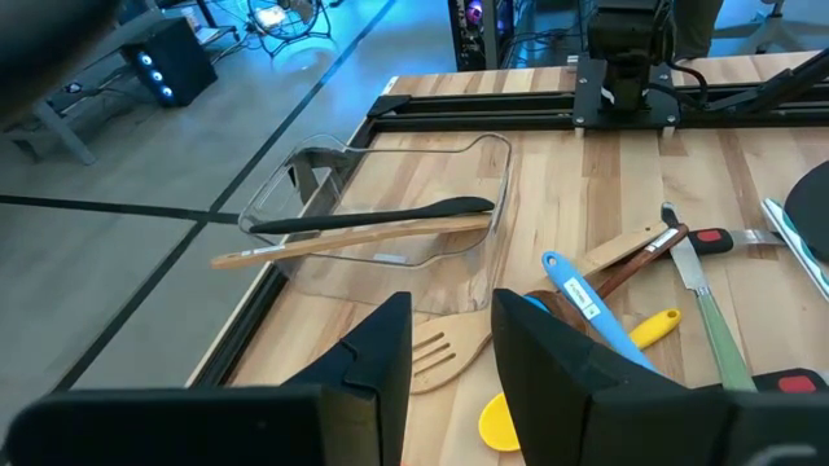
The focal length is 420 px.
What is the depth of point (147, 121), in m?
3.084
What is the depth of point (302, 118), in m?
2.608
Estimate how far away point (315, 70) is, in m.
3.092
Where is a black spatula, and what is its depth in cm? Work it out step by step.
Pixel: (376, 216)
Opposite edges: (249, 229), (491, 203)
Apparent size = sqrt((491 - 249)^2 + (229 - 203)^2) = 243 px
Real size: about 25.5 cm
Distance from the camera = focal length * real size / apparent size = 420 * 25.5 / 243 = 44.1 cm
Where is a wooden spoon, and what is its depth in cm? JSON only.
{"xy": [340, 242], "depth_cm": 40.7}
